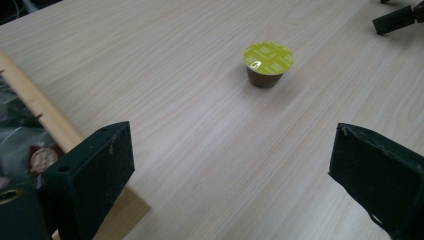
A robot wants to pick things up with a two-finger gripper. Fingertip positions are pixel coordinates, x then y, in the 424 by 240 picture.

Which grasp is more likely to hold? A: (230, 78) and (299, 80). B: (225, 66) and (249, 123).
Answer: A

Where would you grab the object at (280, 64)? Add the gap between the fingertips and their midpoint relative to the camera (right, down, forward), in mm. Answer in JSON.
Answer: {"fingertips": [[232, 69], [296, 81]], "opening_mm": 75, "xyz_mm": [61, -53, 256]}

